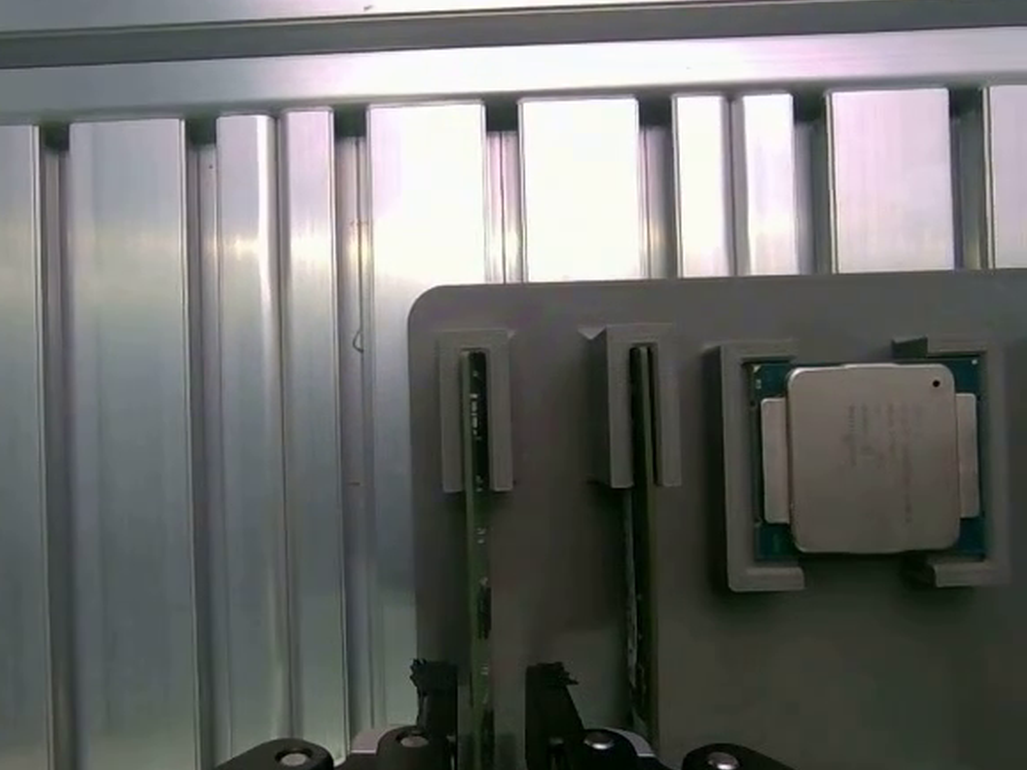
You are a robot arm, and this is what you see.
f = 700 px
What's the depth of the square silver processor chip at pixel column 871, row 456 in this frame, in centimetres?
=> I'd say 15.7 cm.
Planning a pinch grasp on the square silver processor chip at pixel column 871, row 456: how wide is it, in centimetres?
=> Just about 3.8 cm.
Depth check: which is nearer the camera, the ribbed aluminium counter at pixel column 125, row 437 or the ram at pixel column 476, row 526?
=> I'd say the ram.
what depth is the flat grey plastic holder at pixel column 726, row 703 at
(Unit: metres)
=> It's roughly 0.170 m from the lens.
